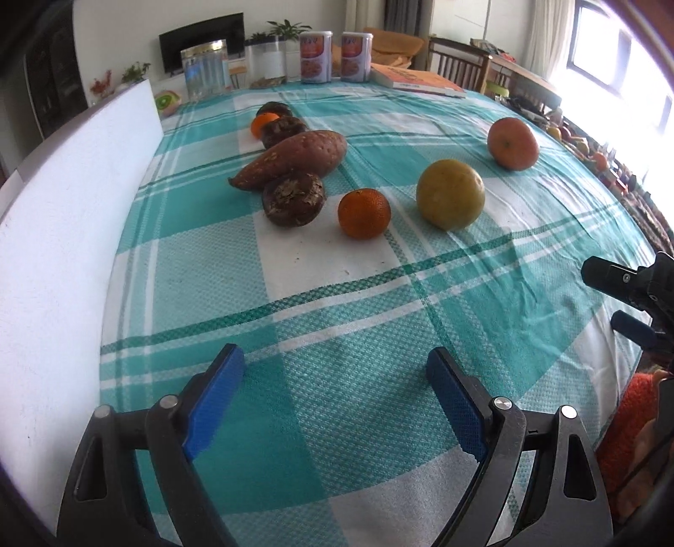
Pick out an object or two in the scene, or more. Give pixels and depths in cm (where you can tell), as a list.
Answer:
- sweet potato [294,157]: 17.0 cm
- dark round fruit [293,198]: 15.1 cm
- large orange [512,142]: 21.3 cm
- small mandarin [364,213]: 14.5 cm
- yellow fruit [450,194]: 14.5 cm
- box [63,252]

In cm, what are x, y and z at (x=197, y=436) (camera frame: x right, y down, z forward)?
(-4.2, 4.8, 6.1)

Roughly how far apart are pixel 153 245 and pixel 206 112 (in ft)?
1.024

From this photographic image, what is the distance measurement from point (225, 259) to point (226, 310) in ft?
0.120

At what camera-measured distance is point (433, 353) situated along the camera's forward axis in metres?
0.106

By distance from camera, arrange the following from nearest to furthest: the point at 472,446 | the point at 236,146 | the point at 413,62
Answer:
the point at 472,446 < the point at 236,146 < the point at 413,62

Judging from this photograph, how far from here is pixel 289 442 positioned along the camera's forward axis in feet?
0.307

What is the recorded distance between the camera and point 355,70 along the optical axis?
0.411 metres

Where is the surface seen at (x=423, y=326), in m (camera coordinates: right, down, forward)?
(0.046, 0.025, 0.127)

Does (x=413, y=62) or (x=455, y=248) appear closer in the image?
(x=455, y=248)

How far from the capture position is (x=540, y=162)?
286 mm

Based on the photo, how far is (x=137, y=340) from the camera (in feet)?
0.379

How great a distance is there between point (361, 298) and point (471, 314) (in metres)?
0.064

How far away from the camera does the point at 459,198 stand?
0.144m

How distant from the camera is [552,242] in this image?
0.175 m

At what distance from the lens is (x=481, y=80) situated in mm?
1261

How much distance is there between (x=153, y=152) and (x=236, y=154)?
13.7cm

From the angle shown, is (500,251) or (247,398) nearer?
(247,398)
